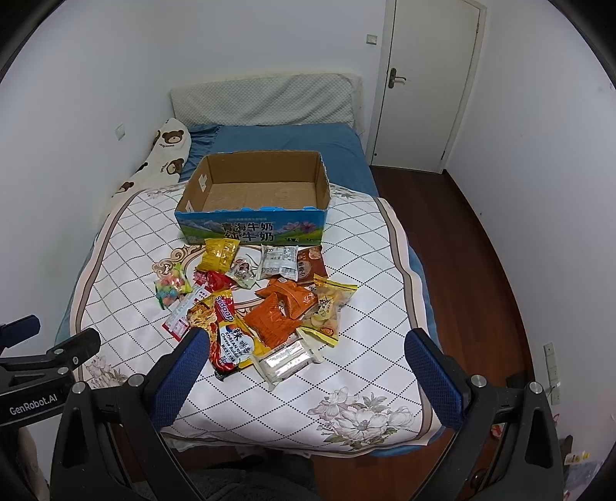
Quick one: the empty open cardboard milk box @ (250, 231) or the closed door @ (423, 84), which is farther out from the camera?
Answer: That would be the closed door.
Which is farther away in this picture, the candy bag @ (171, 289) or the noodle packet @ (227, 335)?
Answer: I'd go with the candy bag.
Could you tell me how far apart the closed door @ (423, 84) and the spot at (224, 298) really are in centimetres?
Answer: approx 224.5 cm
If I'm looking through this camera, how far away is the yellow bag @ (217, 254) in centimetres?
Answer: Maybe 49.6 cm.
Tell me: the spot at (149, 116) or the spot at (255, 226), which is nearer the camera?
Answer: The spot at (255, 226) sits closer.
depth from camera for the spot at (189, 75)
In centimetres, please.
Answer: That's 133.0 cm.
